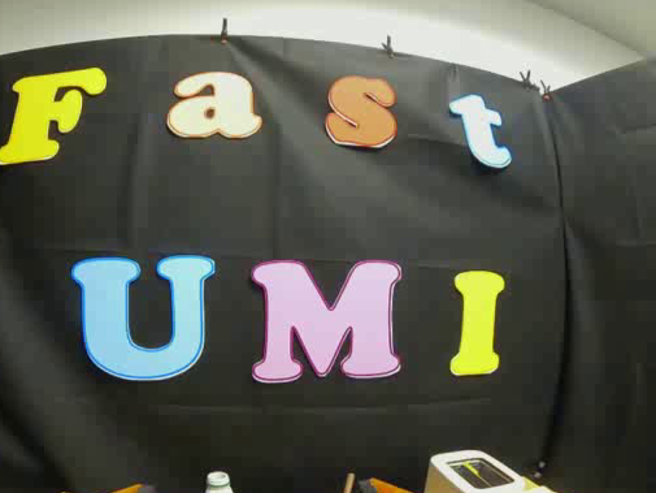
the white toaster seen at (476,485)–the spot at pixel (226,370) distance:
0.602 m
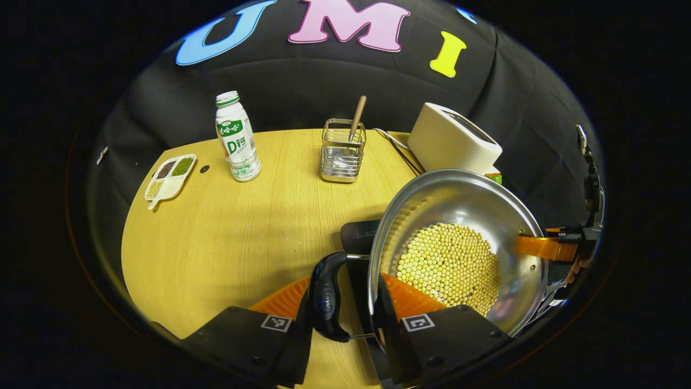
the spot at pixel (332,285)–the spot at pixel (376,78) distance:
0.622 m
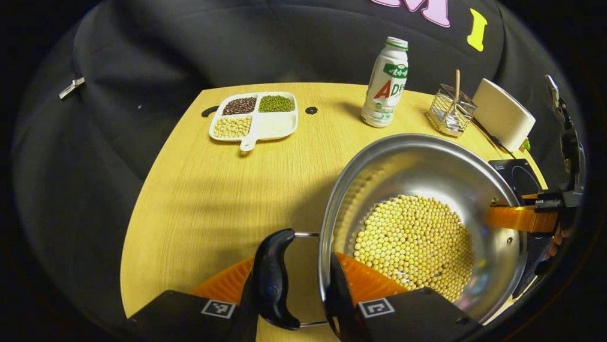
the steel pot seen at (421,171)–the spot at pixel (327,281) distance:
0.204 m
